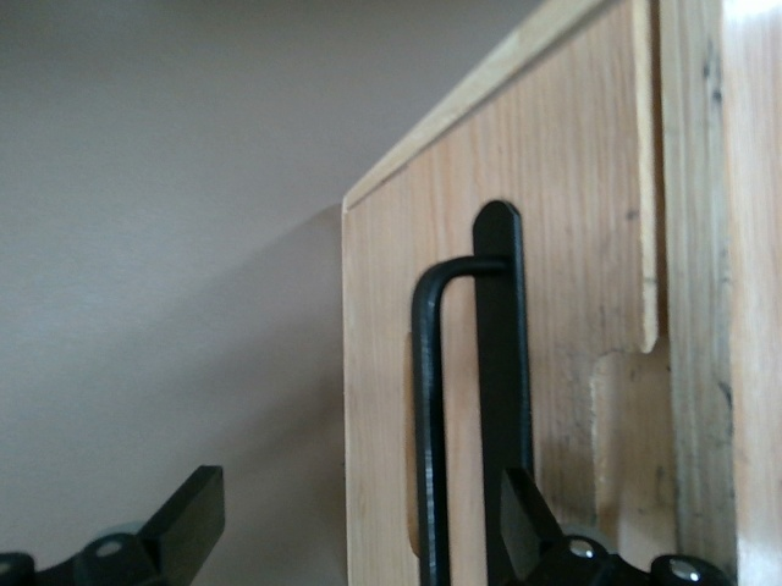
To reach the handle at 428,390, the hand has to go right.
In the camera picture, the jaws need to travel toward the handle at 428,390 by going up.
